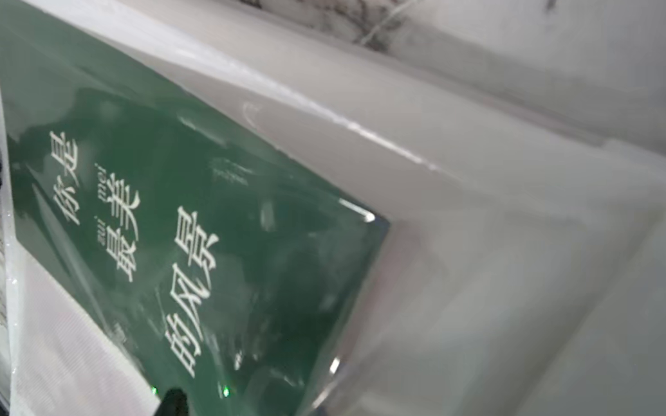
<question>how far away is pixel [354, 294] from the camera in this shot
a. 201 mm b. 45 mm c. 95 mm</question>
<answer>c. 95 mm</answer>
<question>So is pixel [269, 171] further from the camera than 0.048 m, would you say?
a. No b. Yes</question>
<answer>b. Yes</answer>
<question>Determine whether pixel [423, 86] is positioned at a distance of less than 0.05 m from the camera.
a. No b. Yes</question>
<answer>a. No</answer>
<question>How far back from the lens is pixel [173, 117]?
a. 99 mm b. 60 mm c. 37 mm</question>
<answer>a. 99 mm</answer>
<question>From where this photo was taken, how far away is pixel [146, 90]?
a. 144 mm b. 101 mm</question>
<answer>b. 101 mm</answer>
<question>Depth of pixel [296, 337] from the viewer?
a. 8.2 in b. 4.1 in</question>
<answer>b. 4.1 in</answer>
